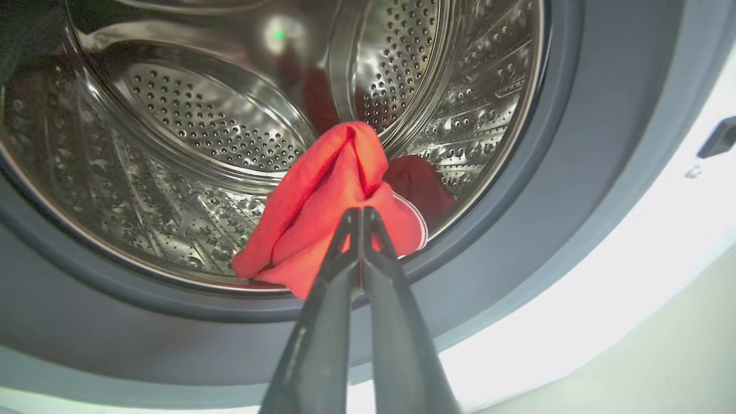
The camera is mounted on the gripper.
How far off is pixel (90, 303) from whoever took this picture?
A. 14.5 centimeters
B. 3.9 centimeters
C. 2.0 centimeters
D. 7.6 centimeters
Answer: A.
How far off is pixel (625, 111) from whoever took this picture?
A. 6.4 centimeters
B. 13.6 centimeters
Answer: B.
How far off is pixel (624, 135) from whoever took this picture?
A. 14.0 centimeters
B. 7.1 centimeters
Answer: A.
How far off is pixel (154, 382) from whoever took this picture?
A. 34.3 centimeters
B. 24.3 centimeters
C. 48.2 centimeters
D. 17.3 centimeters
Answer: D.
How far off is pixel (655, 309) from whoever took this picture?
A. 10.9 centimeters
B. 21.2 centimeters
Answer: B.
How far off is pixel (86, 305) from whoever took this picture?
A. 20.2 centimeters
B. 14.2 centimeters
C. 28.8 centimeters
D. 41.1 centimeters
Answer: B.
